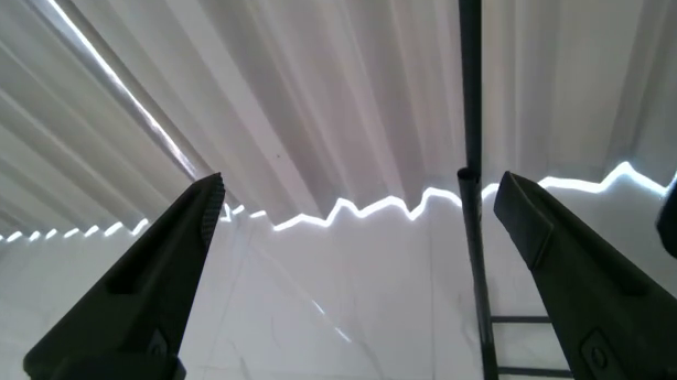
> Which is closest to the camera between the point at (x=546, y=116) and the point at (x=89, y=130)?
Between the point at (x=546, y=116) and the point at (x=89, y=130), the one closer to the camera is the point at (x=546, y=116).
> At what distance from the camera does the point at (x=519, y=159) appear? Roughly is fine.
The point at (x=519, y=159) lies at roughly 117 centimeters from the camera.
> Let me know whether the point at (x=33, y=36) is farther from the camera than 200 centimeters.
no
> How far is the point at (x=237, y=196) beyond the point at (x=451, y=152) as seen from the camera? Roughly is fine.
Along the optical axis, the point at (x=237, y=196) is offset behind the point at (x=451, y=152) by 27 centimeters.
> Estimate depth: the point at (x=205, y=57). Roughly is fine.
The point at (x=205, y=57) is at a depth of 101 centimeters.
